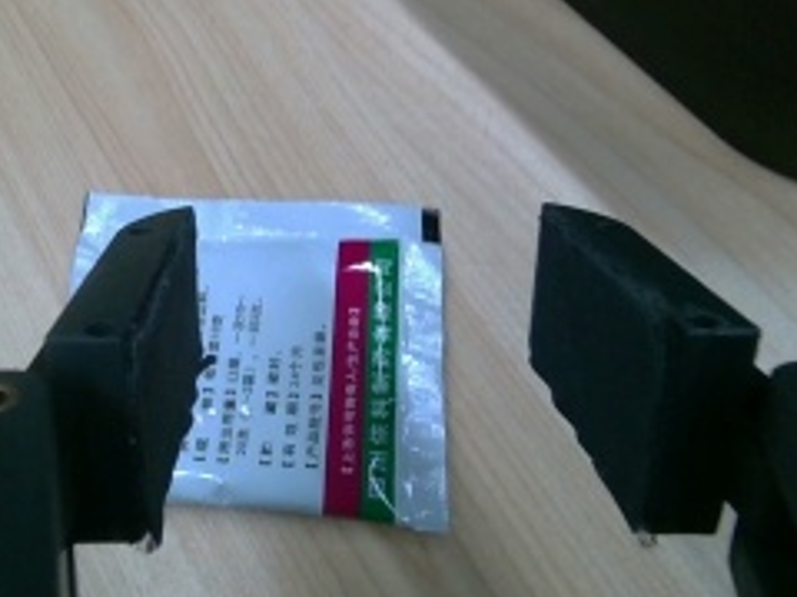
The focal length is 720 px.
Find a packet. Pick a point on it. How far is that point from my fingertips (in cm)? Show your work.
Where the fingertips would meet: pixel (364, 250), depth ~ 11.2 cm
Packet: pixel (317, 439), depth ~ 14.4 cm
Forward = object depth - fingertip depth = 14.4 - 11.2 = 3.2 cm
Right of the fingertips ~ -0.7 cm
Down from the fingertips ~ 4.0 cm
Distance = sqrt(forward**2 + right**2 + down**2) = sqrt(3.2**2 + (-0.7)**2 + 4.0**2) = 5.2 cm
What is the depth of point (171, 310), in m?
0.084
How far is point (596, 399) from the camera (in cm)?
8.3
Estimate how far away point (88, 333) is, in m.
0.072
